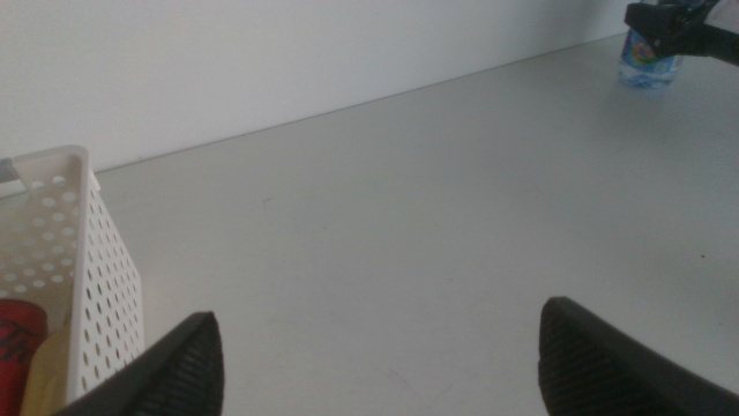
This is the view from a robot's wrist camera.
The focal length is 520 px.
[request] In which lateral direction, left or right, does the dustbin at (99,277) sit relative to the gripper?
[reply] left
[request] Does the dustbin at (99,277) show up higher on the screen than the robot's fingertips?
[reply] yes
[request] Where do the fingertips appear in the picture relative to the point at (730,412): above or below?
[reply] above
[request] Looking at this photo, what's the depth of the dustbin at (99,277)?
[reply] about 35.8 centimetres
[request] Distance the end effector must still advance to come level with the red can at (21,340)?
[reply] about 22.2 centimetres
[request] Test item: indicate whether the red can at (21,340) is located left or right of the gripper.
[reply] left
